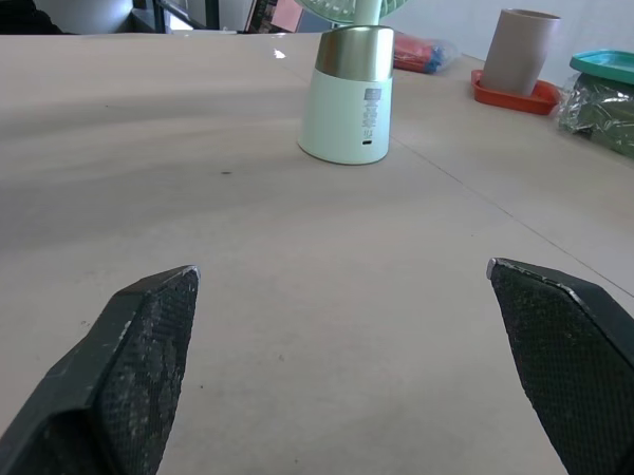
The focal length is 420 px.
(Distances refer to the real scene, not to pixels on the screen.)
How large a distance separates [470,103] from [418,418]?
17.86 inches

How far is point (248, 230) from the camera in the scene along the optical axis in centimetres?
25.3

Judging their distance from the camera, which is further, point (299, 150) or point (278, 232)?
point (299, 150)

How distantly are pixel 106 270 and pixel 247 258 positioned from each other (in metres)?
0.07

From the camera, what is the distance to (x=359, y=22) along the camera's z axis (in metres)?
0.30

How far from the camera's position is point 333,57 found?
311 millimetres

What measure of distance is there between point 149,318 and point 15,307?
16.0cm

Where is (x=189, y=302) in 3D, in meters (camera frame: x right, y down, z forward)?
(-0.029, 0.015, 0.094)

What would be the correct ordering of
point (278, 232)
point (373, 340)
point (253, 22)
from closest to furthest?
point (373, 340), point (278, 232), point (253, 22)

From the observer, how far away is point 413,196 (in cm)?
31.0

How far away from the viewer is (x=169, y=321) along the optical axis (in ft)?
0.27

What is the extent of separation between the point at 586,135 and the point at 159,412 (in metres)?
0.51

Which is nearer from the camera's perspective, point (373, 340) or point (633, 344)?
point (633, 344)

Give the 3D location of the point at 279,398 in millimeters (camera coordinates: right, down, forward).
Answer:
(-15, 64, 164)

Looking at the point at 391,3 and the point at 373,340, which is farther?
the point at 391,3

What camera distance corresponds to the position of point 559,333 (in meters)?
0.07

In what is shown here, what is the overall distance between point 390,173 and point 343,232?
10.0 centimetres

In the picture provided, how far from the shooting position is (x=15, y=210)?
247 millimetres

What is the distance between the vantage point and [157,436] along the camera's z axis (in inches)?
2.83

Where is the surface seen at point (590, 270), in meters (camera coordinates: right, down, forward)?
(0.169, 0.021, 0.255)

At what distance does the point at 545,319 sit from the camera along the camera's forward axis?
0.256ft

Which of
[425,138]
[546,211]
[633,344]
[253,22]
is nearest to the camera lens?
[633,344]
